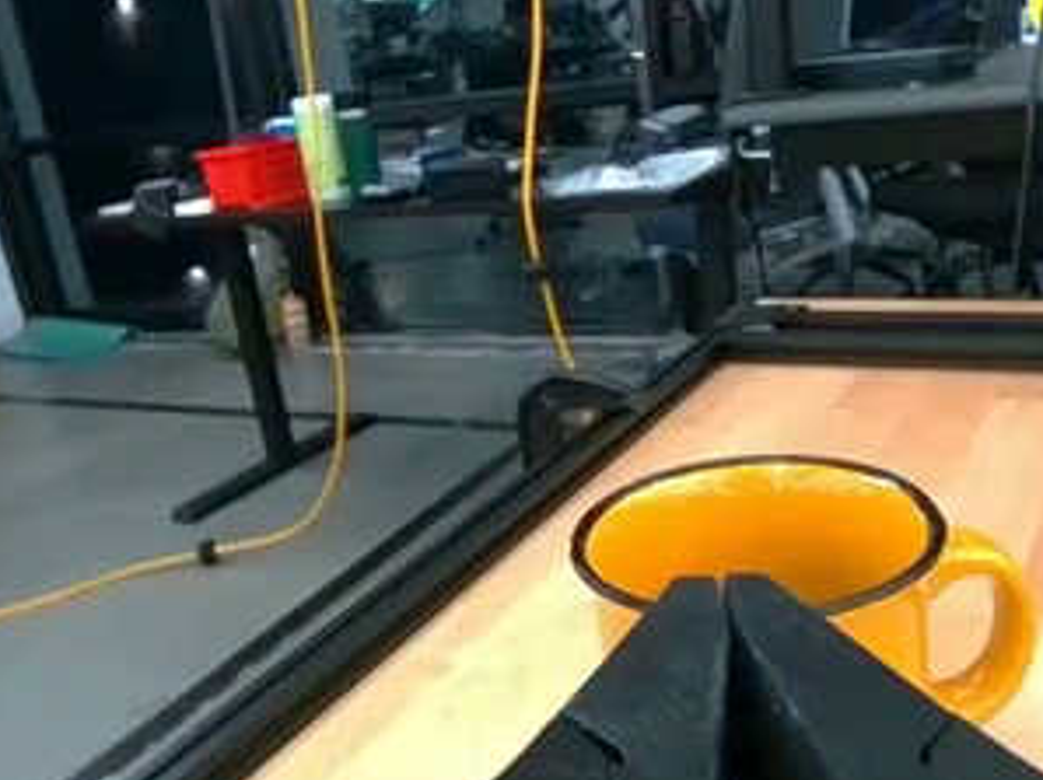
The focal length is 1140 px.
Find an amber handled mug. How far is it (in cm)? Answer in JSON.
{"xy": [824, 526], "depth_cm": 37.9}
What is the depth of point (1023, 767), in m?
0.067
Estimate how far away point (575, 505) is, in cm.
61.0
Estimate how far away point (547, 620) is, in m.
0.497
